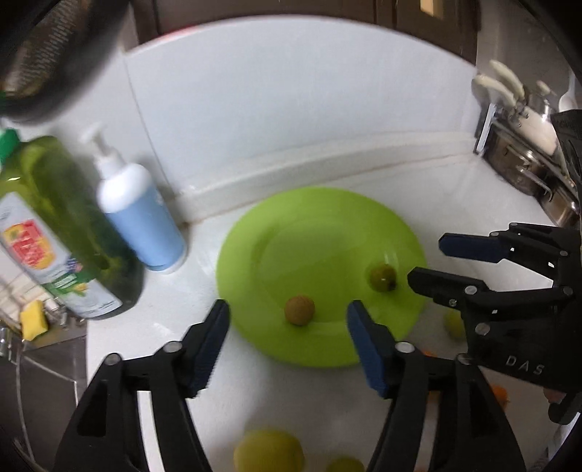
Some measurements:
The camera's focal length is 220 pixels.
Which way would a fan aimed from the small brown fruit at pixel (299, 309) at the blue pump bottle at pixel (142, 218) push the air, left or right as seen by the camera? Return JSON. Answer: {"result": "left"}
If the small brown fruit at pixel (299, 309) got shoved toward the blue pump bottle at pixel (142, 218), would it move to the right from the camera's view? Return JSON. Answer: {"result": "no"}
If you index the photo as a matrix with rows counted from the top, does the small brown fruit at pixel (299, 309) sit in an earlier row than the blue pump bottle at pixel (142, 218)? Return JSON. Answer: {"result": "no"}
